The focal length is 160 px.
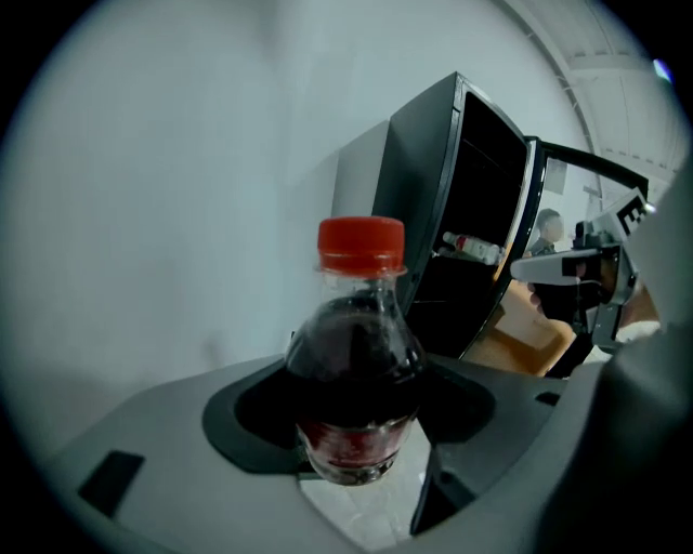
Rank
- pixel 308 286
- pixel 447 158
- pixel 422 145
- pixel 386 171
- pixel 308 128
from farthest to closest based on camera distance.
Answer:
pixel 308 286
pixel 386 171
pixel 308 128
pixel 422 145
pixel 447 158

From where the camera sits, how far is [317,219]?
543 millimetres

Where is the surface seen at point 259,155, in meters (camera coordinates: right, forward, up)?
(-0.269, 0.386, 0.359)

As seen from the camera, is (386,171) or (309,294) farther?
(309,294)

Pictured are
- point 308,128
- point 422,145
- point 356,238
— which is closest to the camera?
point 356,238

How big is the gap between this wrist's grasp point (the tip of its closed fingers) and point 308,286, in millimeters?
564

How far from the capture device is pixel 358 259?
8.0 cm

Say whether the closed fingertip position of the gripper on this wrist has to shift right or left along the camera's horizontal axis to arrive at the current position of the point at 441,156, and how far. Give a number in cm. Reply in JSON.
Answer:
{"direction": "right", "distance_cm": 18.9}

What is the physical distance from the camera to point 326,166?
47.3cm

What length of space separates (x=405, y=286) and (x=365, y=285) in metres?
0.364

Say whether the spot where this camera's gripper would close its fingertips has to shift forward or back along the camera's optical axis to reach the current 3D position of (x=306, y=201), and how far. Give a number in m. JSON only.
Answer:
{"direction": "forward", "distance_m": 0.397}

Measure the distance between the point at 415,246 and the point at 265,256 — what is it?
476 mm

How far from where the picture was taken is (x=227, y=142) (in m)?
0.332

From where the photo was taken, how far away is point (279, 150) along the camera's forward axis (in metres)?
0.403

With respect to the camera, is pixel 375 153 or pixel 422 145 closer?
pixel 422 145

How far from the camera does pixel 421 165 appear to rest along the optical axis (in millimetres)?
345

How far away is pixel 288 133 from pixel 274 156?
8.4cm

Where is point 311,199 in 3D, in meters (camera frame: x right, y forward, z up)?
(-0.128, 0.508, 0.252)

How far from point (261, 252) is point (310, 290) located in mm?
242

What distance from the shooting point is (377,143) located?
20.27 inches

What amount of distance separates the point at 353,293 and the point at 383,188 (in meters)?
0.567

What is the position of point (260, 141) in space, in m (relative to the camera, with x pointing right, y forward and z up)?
(-0.265, 0.368, 0.398)

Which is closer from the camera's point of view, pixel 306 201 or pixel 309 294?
pixel 306 201

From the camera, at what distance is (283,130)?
0.375 m

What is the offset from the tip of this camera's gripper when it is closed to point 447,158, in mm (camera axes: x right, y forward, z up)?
(198, 160, 299)

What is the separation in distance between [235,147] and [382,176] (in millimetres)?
500

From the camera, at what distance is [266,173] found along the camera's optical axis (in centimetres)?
42.0
